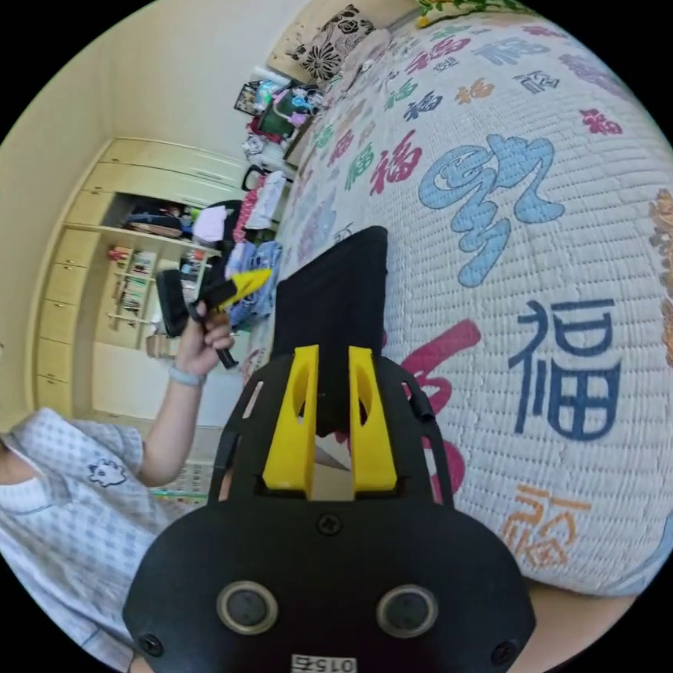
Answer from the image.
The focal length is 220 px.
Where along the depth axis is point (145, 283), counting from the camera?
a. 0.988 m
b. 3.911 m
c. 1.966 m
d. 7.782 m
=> c. 1.966 m
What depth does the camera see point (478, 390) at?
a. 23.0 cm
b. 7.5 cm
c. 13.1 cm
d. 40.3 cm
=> c. 13.1 cm
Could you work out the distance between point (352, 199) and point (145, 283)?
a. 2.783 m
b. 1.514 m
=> a. 2.783 m
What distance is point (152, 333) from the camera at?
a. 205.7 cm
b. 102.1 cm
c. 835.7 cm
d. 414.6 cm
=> a. 205.7 cm
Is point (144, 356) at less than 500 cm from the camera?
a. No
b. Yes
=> b. Yes
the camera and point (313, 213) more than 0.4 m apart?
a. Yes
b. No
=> a. Yes
